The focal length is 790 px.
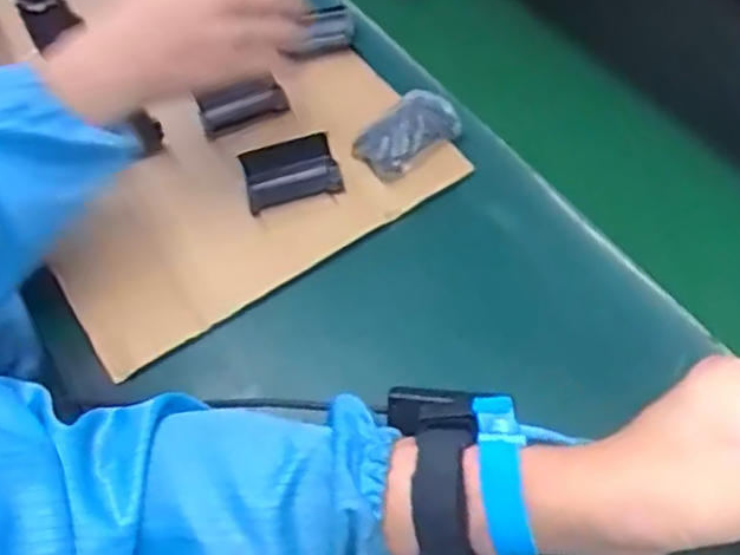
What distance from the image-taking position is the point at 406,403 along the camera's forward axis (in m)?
0.44

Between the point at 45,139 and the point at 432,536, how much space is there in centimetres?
31.6

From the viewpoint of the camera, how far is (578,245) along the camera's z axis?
0.55 meters

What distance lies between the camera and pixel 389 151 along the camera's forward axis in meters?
0.57

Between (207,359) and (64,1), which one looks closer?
(207,359)

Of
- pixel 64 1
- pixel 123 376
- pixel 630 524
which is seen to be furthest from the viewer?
pixel 64 1

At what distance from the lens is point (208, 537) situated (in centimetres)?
37.5

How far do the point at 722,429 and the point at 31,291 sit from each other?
0.42 meters

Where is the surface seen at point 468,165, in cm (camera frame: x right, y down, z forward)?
(7.4, -8.4, 59.0)

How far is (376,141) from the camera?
1.901 ft

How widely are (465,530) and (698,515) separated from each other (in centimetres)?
10.4

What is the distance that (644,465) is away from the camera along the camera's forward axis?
14.32 inches

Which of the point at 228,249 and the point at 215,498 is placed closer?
the point at 215,498

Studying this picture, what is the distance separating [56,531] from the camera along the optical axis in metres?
0.35

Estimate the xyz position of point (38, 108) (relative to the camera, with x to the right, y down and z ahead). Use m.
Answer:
(-0.198, -0.101, 0.465)

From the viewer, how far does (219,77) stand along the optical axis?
516 millimetres

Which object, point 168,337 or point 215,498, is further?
point 168,337

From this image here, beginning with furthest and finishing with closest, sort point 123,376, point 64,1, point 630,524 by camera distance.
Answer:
point 64,1
point 123,376
point 630,524

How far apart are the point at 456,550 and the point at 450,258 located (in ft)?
0.74

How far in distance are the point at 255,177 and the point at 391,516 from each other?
284mm

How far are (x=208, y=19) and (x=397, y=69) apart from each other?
210 mm

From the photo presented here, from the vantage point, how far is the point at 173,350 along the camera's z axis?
52.4 centimetres

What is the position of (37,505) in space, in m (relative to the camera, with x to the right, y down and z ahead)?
(-0.147, 0.101, 0.351)
